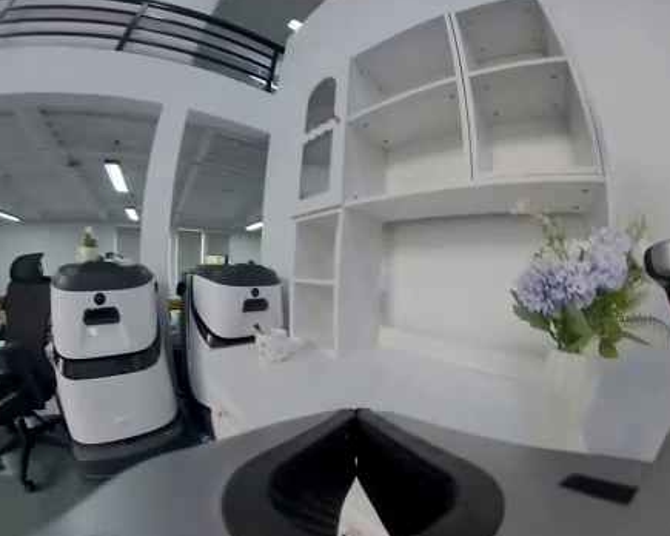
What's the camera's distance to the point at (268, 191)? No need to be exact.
73 inches

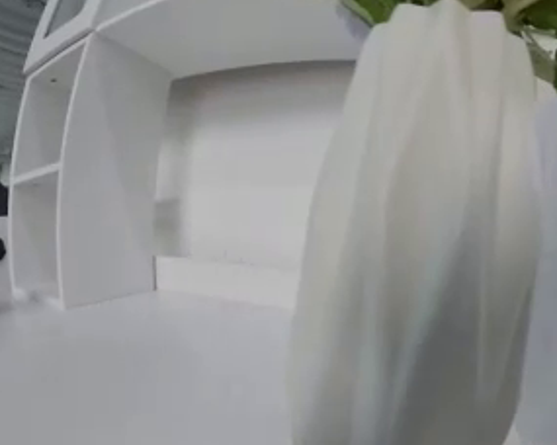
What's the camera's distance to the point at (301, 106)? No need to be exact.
26 inches

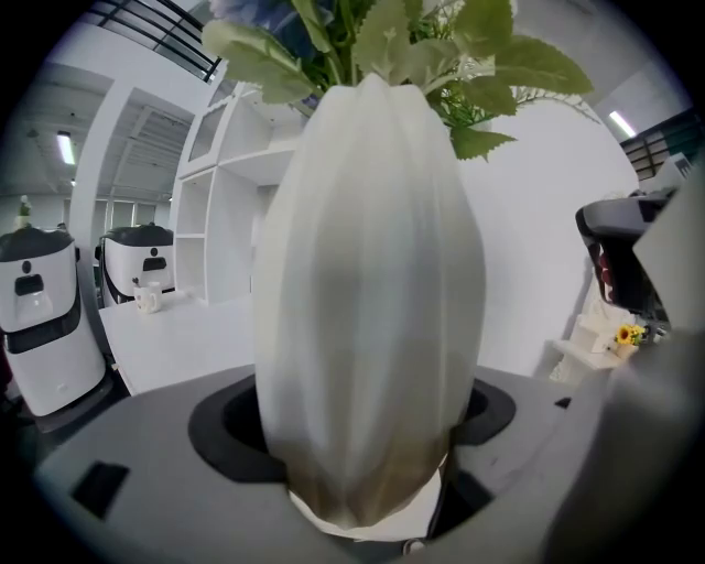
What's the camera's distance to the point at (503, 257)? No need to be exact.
20 inches

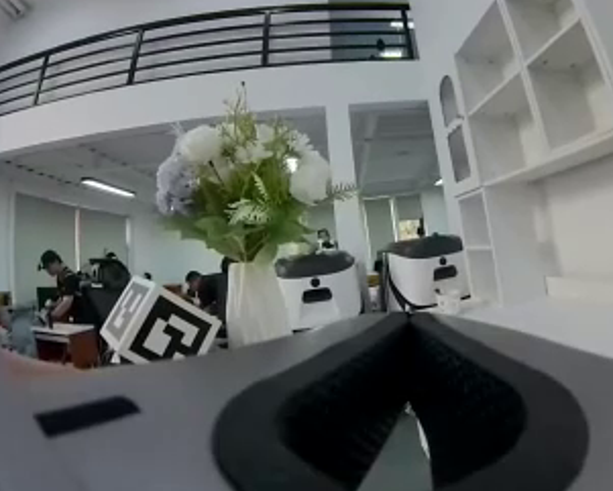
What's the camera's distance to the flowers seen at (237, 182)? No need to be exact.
13 inches

